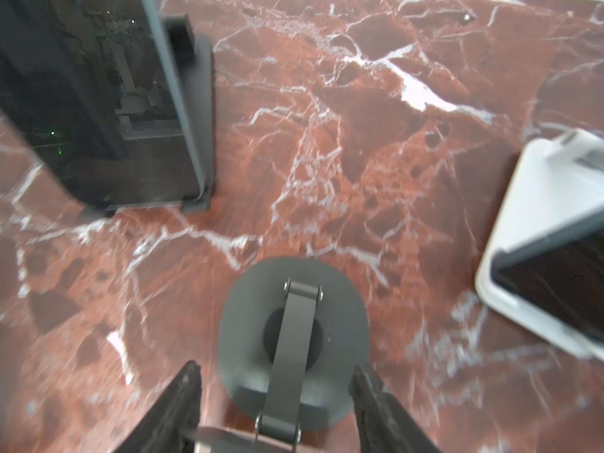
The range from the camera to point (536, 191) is 0.173 m.
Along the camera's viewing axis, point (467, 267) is 0.165 m out.
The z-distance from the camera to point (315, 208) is 0.163 m.
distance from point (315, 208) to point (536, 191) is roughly 0.135 m
